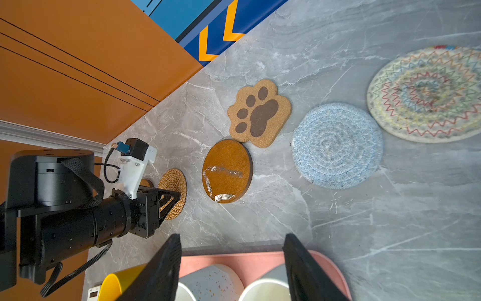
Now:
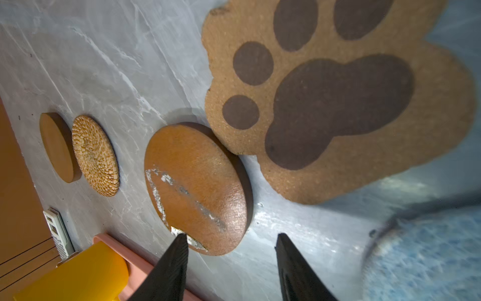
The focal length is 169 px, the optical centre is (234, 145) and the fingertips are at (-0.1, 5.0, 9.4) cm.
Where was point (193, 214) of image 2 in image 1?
[227, 178]
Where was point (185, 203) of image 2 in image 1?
[223, 175]
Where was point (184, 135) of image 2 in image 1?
[222, 144]
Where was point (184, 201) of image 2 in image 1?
[222, 174]
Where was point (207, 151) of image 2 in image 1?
[231, 144]
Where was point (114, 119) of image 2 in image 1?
[186, 161]
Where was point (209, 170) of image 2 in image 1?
[233, 151]
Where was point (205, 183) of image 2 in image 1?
[231, 158]
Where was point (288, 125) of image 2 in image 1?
[255, 123]
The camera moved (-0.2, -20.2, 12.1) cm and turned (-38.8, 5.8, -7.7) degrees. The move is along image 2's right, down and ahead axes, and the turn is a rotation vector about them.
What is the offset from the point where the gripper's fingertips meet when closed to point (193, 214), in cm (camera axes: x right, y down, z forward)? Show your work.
In image 1: (227, 178)
Lens distortion: small
Corrected for the turn = (227, 178) rotated by (38.8, -5.8, 7.7) degrees = (211, 53)
Parallax in y = 53 − 214 = -161 px
Pixels from centre = 53 − 145 = -92 px
Depth = (focal length × move down − pixels from centre × move ahead) / parallax = (169 × (-20.2) − (-92) × 12.1) / (-161) = (-3413.8 − (-1113.2)) / (-161) = -2300.6 / (-161) = 14.3 cm
Right of the camera ≈ -3.5 cm
Down from the camera ≈ 5.4 cm
From the fingertips = (right, down, depth) − fingertips = (-3.5, 5.4, 14.3) − (-0.1, 5.0, 9.4) = (-3.4, 0.4, 4.9) cm
Between the fingers? no
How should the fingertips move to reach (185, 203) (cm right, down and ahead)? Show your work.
In image 1: (223, 175)
Lens distortion: small
Corrected for the turn = (223, 175) rotated by (38.8, -5.8, 7.7) degrees = (207, 49)
Parallax in y = 49 − 203 = -154 px
Pixels from centre = 49 − 145 = -96 px
Depth = (focal length × move down − pixels from centre × move ahead) / parallax = (169 × (-20.2) − (-96) × 12.1) / (-154) = (-3413.8 − (-1161.6)) / (-154) = -2252.2 / (-154) = 14.6 cm
Right of the camera ≈ -4.2 cm
Down from the camera ≈ 4.7 cm
From the fingertips = (right, down, depth) − fingertips = (-4.2, 4.7, 14.6) − (-0.1, 5.0, 9.4) = (-4.1, -0.3, 5.2) cm
Between the fingers? no
